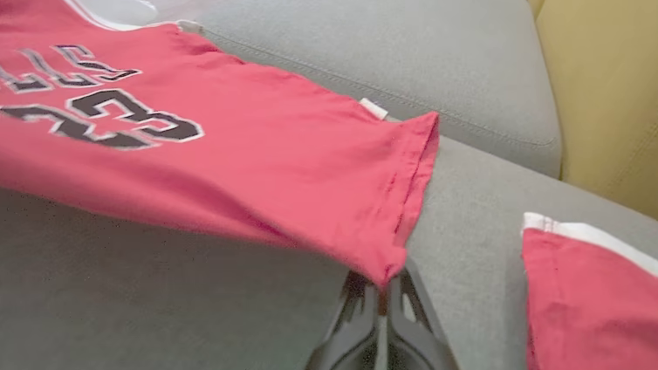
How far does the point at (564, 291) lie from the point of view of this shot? around 7.7 inches
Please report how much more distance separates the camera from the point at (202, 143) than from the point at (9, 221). around 1.9 inches
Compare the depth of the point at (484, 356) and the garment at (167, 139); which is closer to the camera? the point at (484, 356)
